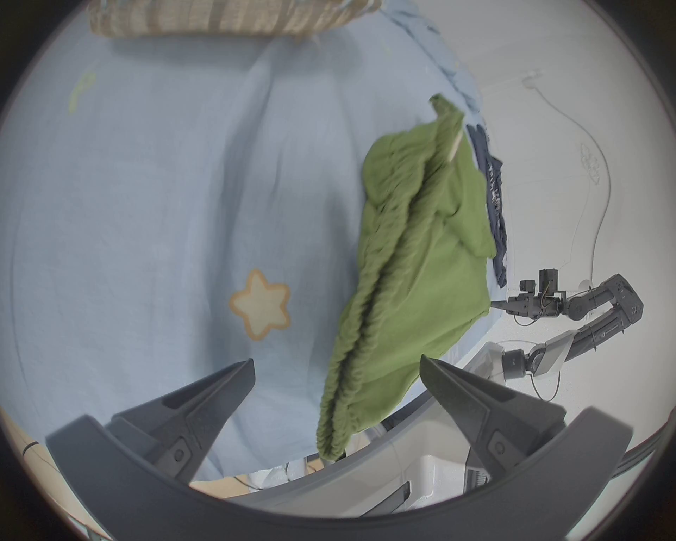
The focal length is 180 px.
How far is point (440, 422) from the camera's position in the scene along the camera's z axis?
0.172 metres

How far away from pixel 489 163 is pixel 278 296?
83.1 cm

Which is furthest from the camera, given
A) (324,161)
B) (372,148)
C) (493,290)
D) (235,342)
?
(493,290)

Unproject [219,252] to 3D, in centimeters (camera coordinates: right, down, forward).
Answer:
(-6.3, -1.0, 8.7)

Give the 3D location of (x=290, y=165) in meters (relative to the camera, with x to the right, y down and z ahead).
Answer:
(-0.031, -0.071, 0.110)

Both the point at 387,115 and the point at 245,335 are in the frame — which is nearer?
the point at 245,335

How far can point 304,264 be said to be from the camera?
117 mm

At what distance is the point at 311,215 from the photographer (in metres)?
0.120

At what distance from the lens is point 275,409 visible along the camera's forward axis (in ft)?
0.337

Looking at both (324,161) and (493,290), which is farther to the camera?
(493,290)

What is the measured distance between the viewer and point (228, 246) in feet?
0.295

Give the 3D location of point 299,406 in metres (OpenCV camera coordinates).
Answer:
(-0.028, 0.099, 0.113)

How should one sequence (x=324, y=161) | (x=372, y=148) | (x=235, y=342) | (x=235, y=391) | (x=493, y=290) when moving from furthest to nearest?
(x=493, y=290) > (x=372, y=148) > (x=324, y=161) > (x=235, y=342) > (x=235, y=391)

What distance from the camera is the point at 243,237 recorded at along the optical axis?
9.5 centimetres

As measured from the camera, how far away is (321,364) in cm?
12.4

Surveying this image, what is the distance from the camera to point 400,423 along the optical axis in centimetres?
17.3

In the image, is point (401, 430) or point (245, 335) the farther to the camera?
point (401, 430)

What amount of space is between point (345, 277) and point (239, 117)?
0.133 m

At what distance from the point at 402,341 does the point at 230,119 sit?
0.213 metres

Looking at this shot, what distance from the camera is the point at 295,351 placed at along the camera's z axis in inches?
4.45

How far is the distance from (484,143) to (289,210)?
2.909 ft

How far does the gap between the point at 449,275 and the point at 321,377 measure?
0.186 metres

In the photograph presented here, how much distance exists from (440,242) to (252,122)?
214mm
